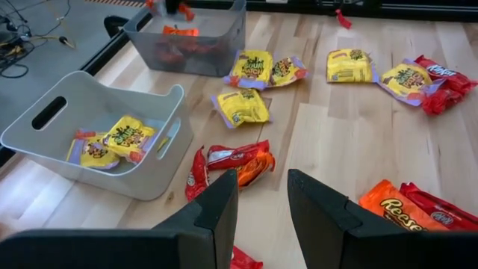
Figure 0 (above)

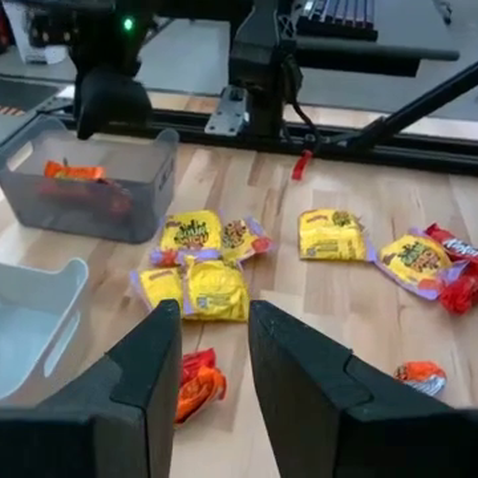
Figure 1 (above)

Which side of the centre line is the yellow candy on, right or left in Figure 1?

right

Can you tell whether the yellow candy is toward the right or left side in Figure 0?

right

